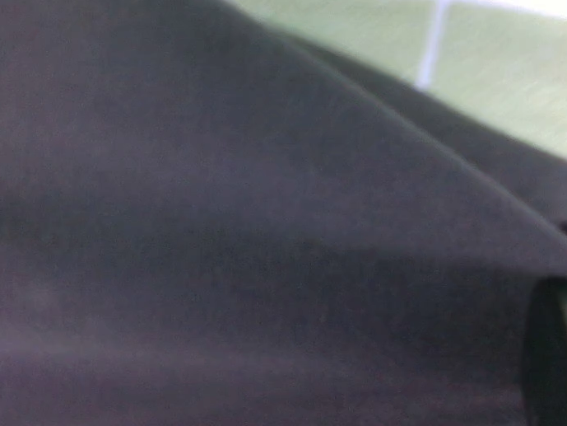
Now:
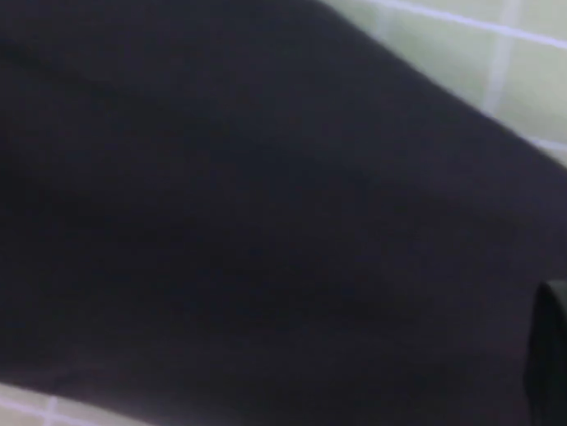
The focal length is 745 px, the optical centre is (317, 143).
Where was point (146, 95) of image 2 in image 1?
out of view
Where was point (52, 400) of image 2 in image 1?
out of view
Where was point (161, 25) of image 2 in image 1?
out of view
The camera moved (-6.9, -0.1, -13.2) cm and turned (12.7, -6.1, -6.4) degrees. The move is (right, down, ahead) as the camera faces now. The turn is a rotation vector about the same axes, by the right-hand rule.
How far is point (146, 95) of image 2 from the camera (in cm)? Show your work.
Same point in image 1: out of view, so can't triangulate
Estimated depth ≈ 28.6 cm
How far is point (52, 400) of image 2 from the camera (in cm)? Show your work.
Same point in image 1: out of view, so can't triangulate
Estimated depth ≈ 30.0 cm
